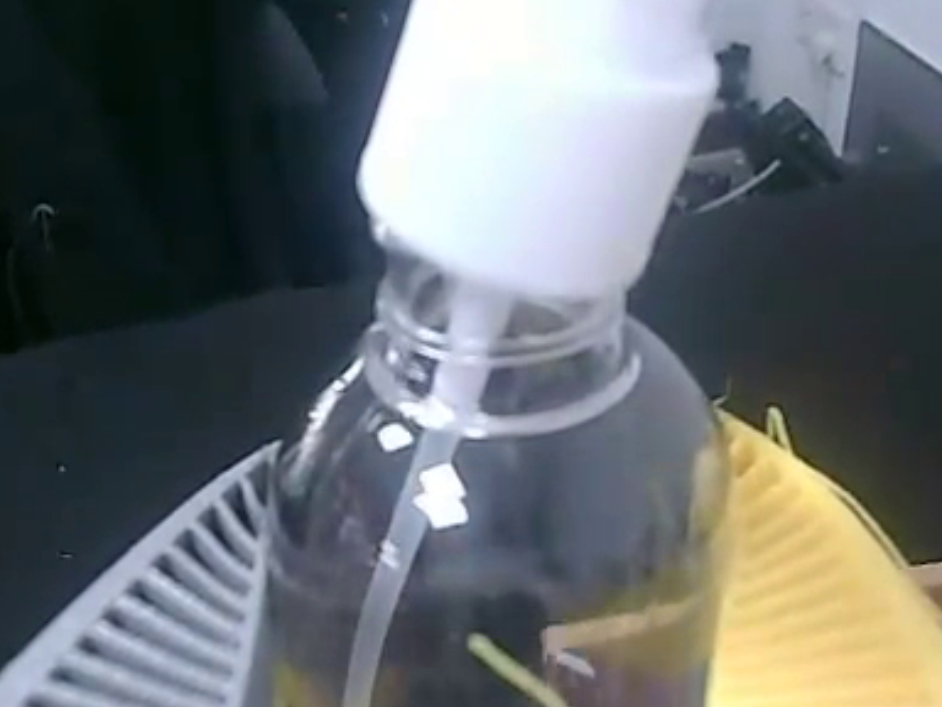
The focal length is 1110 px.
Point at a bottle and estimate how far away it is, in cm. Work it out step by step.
Location: (567, 494)
Opposite edges: (267, 554), (721, 576)
Apparent size = √((721 − 267)² + (576 − 554)²) = 455 px
Real size ≈ 4.0 cm
Depth = focal length × real size ÷ apparent size = 1110 × 4.0 ÷ 455 = 9.8 cm
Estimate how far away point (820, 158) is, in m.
1.586
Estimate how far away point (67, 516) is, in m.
0.346
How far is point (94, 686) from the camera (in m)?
0.087
